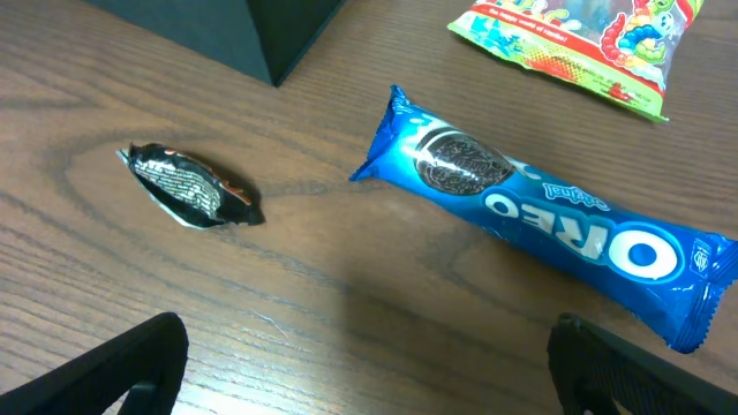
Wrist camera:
Tell me the distance from the camera to the spot at pixel (457, 38).
A. 0.391m B. 0.263m
=> B
Tell me the distance from the camera to the spot at pixel (421, 243).
A. 0.048m B. 0.208m C. 0.099m
=> B
Tell me the distance from the camera to the spot at pixel (44, 342).
A. 0.273m B. 0.188m
=> B
Tell me the distance from the camera to the spot at pixel (614, 283).
A. 0.086m B. 0.022m C. 0.170m D. 0.044m
=> C
Tell me the distance from the camera to the spot at pixel (695, 391).
A. 0.039m B. 0.057m C. 0.026m
=> B
Tell me the distance from the camera to the spot at pixel (472, 153).
A. 0.044m B. 0.088m C. 0.022m D. 0.176m
=> D
